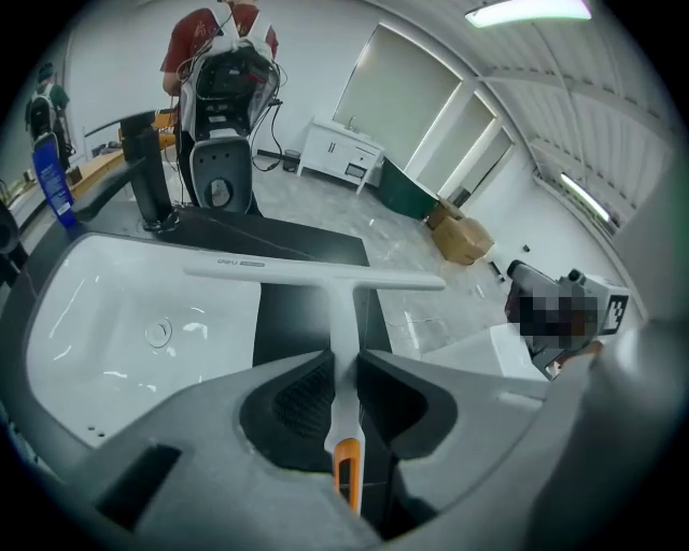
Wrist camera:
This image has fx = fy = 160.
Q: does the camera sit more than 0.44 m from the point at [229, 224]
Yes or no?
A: no
